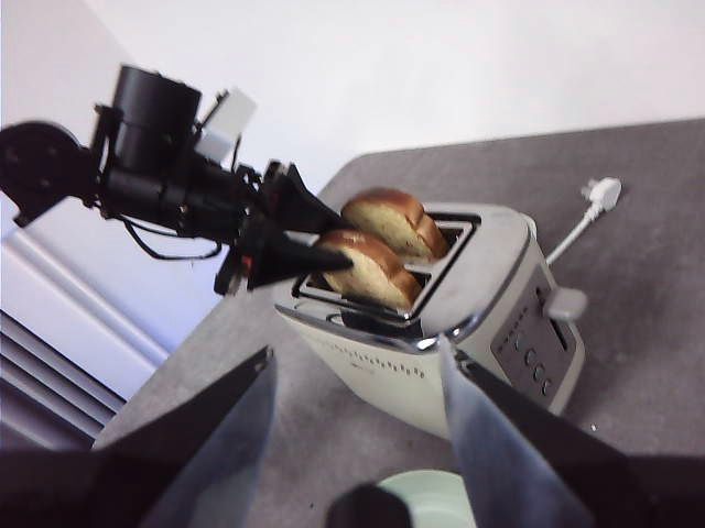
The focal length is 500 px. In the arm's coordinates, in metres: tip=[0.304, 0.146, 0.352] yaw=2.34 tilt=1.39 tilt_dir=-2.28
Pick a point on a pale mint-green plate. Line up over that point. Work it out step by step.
Pale mint-green plate: pixel (434, 495)
Where the gripper would land: below the picture
Gap right in the picture ≈ -0.085 m
Gap up in the picture ≈ 0.174 m
Picture right, in the arm's axes = (cos(yaw), sin(yaw)) = (cos(2.34), sin(2.34)) = (-0.696, 0.718)
Picture up, in the arm's axes = (-sin(yaw), cos(yaw)) = (-0.718, -0.696)
Move = gap right · picture right + gap up · picture up = -0.085 · (-0.696, 0.718) + 0.174 · (-0.718, -0.696) = (-0.066, -0.182) m
Goal = tip + move = (0.304, 0.146) + (-0.066, -0.182) = (0.238, -0.036) m
Distance to move = √((-0.066)² + (-0.182)²) = 0.194 m
Lined up to begin with (within 0.02 m)? 0.194 ≥ 0.02, so no
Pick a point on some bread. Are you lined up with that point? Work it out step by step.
Bread: pixel (378, 277)
Where the gripper would land: below the picture
Gap right in the picture ≈ -0.045 m
Gap up in the picture ≈ 0.231 m
Picture right, in the arm's axes = (cos(yaw), sin(yaw)) = (cos(2.34), sin(2.34)) = (-0.696, 0.718)
Picture up, in the arm's axes = (-sin(yaw), cos(yaw)) = (-0.718, -0.696)
Move = gap right · picture right + gap up · picture up = -0.045 · (-0.696, 0.718) + 0.231 · (-0.718, -0.696) = (-0.135, -0.193) m
Goal = tip + move = (0.304, 0.146) + (-0.135, -0.193) = (0.169, -0.047) m
Distance to move = √((-0.135)² + (-0.193)²) = 0.236 m
Lined up (within 0.02 m)? 0.236 ≥ 0.02, so no
